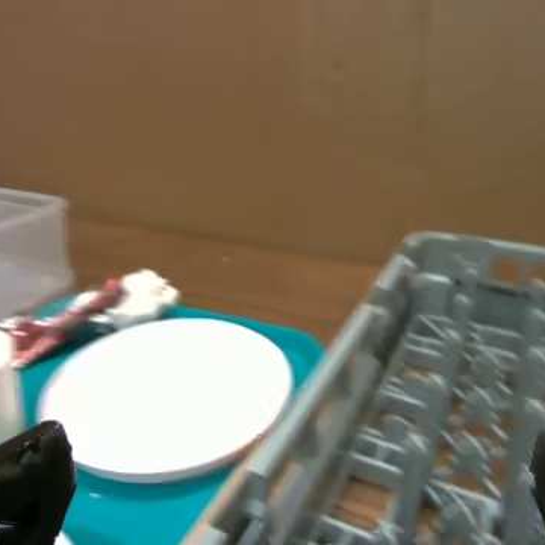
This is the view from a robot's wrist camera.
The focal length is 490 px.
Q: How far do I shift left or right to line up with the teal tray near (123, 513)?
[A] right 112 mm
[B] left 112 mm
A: B
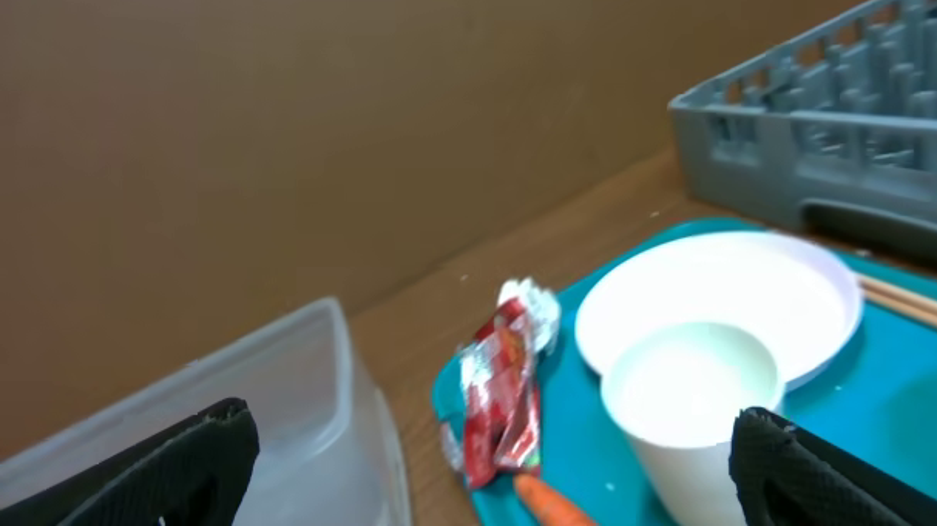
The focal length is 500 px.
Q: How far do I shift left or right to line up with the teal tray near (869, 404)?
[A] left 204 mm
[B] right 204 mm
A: B
